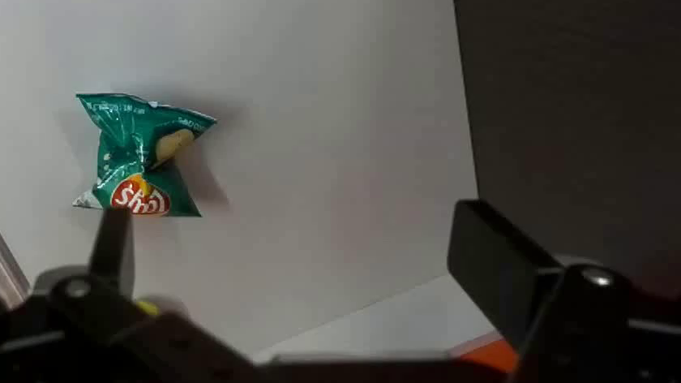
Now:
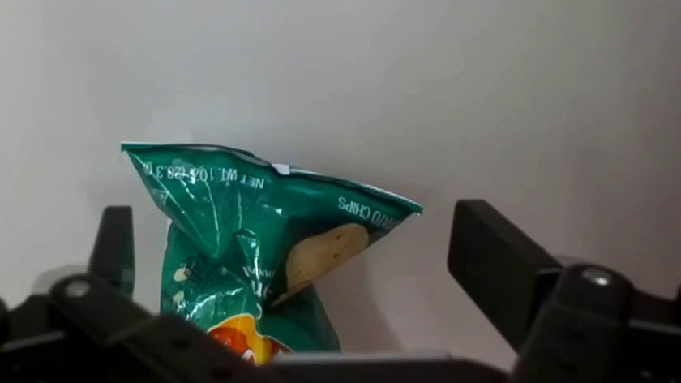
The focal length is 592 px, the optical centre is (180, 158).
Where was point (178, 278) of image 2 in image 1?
[106, 158]
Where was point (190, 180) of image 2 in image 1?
[110, 110]
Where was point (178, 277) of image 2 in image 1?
[106, 158]
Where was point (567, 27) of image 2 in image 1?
[298, 28]
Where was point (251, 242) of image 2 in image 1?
[138, 138]
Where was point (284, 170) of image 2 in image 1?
[154, 105]
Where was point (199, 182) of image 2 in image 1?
[114, 111]
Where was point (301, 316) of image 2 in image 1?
[165, 173]
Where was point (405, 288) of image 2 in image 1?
[225, 163]
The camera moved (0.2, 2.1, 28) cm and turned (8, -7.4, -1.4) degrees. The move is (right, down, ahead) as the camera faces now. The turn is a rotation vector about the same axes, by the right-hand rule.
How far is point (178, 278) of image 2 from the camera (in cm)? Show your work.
Same point in image 1: (106, 158)
Lens distortion: small
Without the rotation = (106, 158) rotated by (-8, 7.4, 1.4) degrees = (182, 240)
Parallax in y = 240 - 278 = -38 px
Pixels from centre = 240 - 158 = 82 px
Depth = (focal length · move down - pixels from centre · move ahead) / parallax = (592 · 2.1 - 82 · 28) / (-38) = (1243.2 - 2296) / (-38) = -1052.8 / (-38) = 27.7 cm
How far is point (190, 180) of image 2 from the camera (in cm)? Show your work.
Same point in image 1: (110, 110)
Lens distortion: small
Without the rotation = (110, 110) rotated by (-8, 7.4, 1.4) degrees = (187, 192)
Parallax in y = 192 - 180 = 12 px
Pixels from centre = 192 - 158 = 34 px
Depth = (focal length · move down - pixels from centre · move ahead) / parallax = (592 · 2.1 - 34 · 28) / 12 = (1243.2 - 952) / 12 = 291.2 / 12 = 24.3 cm
